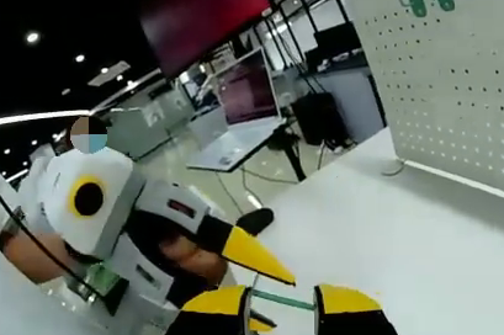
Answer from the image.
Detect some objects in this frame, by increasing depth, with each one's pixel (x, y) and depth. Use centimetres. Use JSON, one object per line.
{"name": "laptop", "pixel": [245, 88], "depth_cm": 86.7}
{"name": "large display screen", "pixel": [245, 90], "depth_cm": 87.1}

